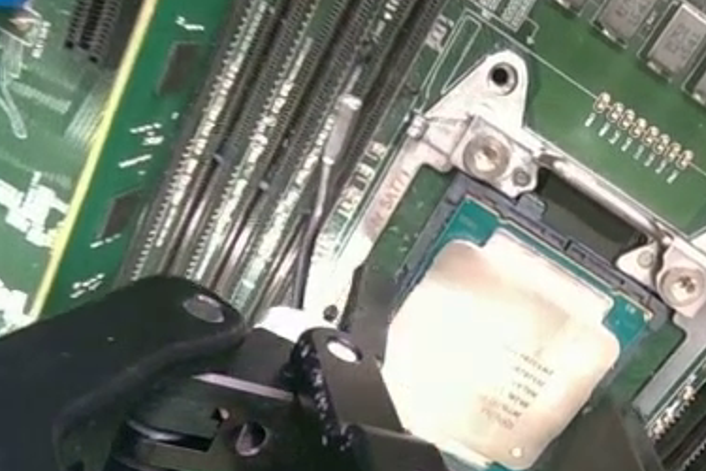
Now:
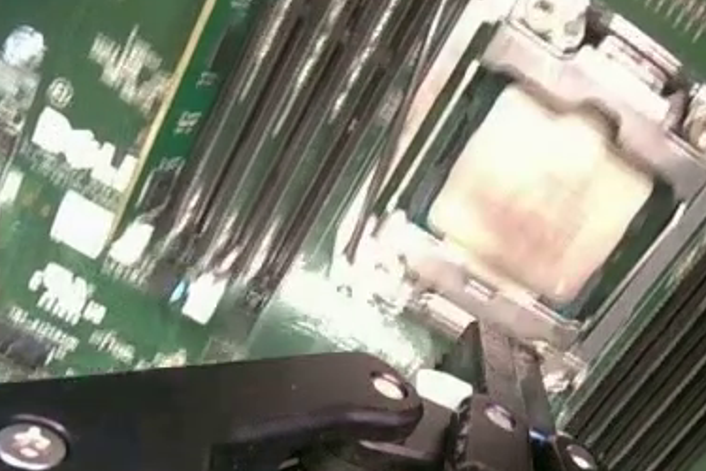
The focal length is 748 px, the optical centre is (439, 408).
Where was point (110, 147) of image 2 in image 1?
[20, 295]
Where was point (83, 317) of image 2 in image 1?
hidden
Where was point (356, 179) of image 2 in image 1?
hidden
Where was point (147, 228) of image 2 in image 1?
hidden
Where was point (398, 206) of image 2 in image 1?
hidden
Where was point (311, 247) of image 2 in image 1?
hidden
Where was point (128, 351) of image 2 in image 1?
out of view
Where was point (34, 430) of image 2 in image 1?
on the gripper
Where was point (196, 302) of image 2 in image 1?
hidden
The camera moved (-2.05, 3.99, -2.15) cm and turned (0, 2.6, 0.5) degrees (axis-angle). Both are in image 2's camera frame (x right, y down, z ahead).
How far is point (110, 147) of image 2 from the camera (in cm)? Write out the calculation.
Match in image 1: (20, 295)
Lens distortion: small
With the camera's turn undone = (20, 295) rotated by (0, -2.6, -0.5) degrees = (-27, 296)
Shift in y = 296 − 147 = 149 px
Pixels from centre = 296 − 408 = -112 px
Depth = (focal length × move down − pixels from centre × move ahead) / shift = (748 × 3.99 − (-112) × (-2.15)) / 149 = (2984.52 − 240.8) / 149 = 2743.72 / 149 = 18.4 cm
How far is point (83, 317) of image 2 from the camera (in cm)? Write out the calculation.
Match in image 1: hidden, so can't triangulate
Depth by eye ≈ 20.7 cm
